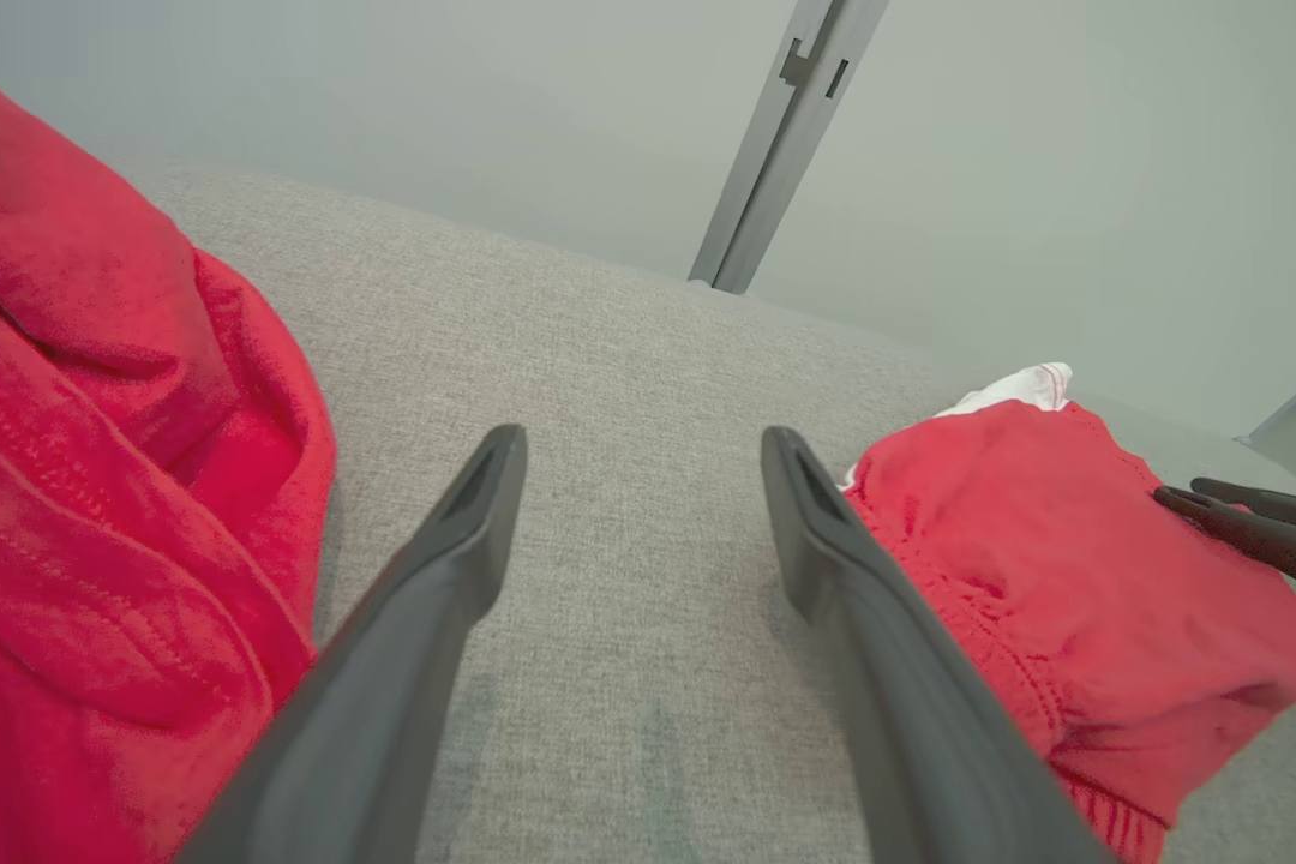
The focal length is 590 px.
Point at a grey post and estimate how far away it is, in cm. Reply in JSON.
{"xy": [781, 132], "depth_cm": 60.1}
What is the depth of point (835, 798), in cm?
15.1
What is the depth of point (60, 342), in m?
0.119
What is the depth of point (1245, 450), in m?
0.475
